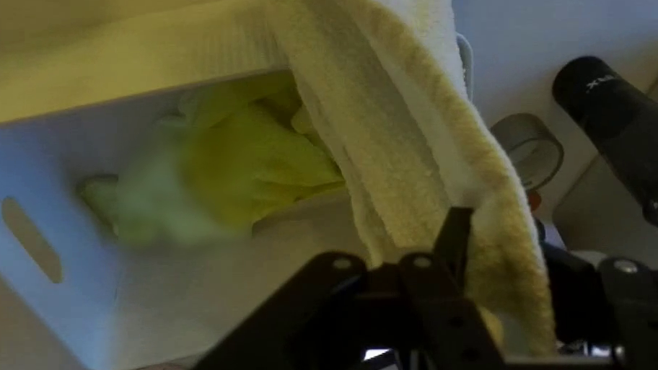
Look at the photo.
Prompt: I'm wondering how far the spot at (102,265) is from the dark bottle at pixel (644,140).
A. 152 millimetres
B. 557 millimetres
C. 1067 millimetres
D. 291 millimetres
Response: B.

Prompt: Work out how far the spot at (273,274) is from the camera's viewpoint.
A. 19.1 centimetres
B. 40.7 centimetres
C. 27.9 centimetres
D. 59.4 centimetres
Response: D.

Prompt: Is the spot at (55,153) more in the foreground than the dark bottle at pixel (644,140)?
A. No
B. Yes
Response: A.

